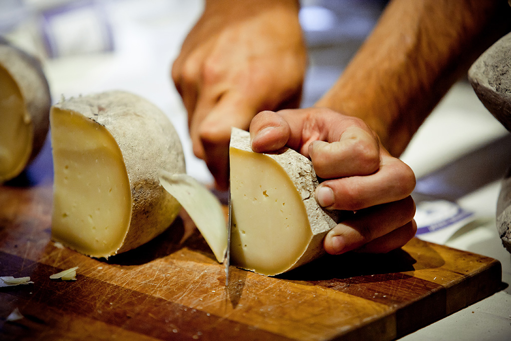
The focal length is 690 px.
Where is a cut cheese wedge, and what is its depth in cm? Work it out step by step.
Pixel: (111, 172)
Edges: (107, 256), (116, 91)
Apparent size = √((116 - 107)² + (256 - 91)²) = 165 px
True size ≈ 12.0 cm
Depth = focal length × true size / apparent size = 690 × 12.0 / 165 = 50.2 cm
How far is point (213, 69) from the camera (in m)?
0.601
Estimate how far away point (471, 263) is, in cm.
47.7
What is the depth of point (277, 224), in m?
0.459
